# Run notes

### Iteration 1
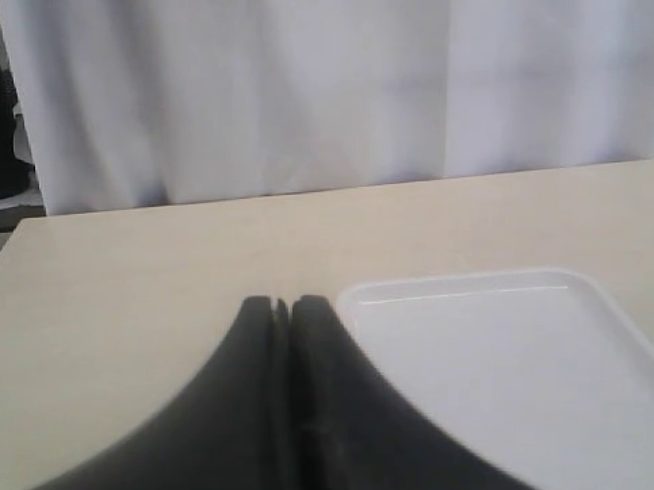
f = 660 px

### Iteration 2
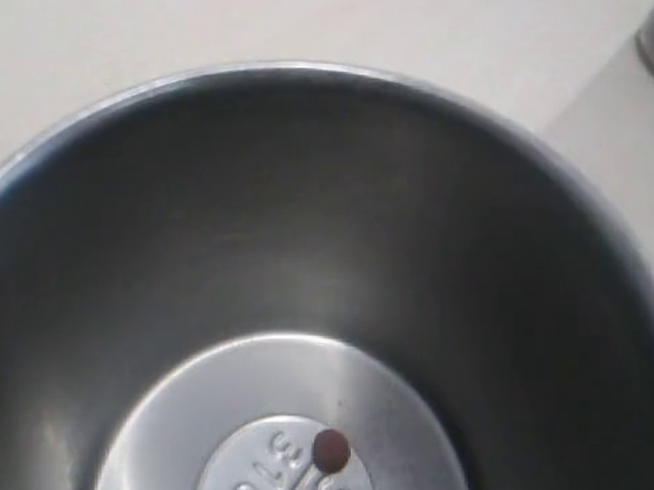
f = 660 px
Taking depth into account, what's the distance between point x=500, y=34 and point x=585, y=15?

About 0.043m

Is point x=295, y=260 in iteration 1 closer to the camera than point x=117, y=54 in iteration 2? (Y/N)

N

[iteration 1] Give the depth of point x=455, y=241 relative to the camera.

About 0.625m

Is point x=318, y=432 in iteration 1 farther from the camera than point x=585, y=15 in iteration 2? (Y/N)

N

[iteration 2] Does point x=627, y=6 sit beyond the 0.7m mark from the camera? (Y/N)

N

